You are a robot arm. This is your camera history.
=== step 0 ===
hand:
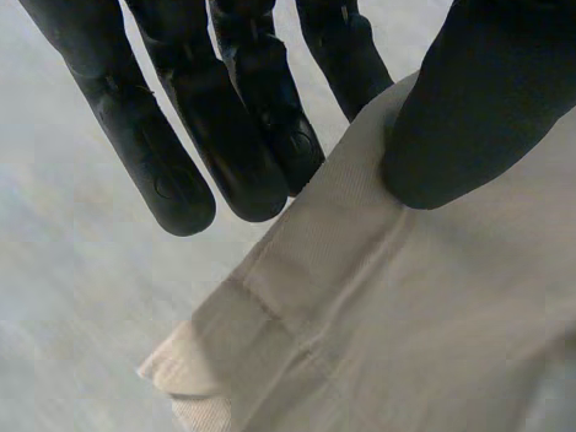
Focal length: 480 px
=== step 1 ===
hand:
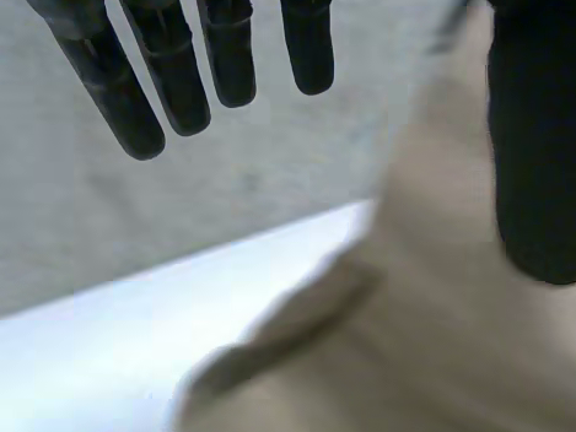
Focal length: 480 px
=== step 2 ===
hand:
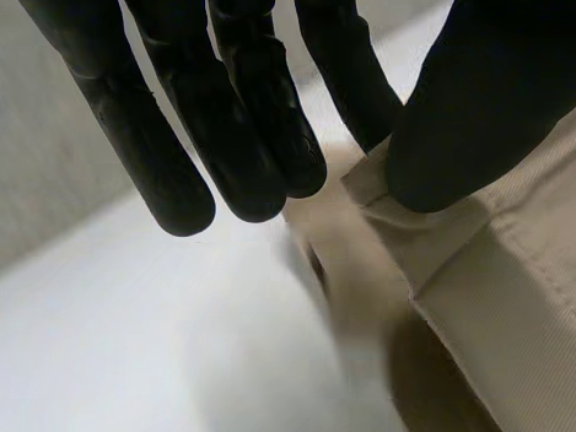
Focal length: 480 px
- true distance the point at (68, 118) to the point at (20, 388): 399 mm
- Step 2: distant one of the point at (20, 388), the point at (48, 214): the point at (48, 214)
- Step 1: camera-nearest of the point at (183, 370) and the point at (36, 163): the point at (183, 370)
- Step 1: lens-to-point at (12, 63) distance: 483 mm
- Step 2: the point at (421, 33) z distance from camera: 763 mm
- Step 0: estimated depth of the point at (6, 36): 666 mm
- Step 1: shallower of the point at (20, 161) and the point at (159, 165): the point at (20, 161)
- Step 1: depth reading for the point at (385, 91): 795 mm
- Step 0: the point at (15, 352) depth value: 630 mm
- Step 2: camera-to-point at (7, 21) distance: 603 mm
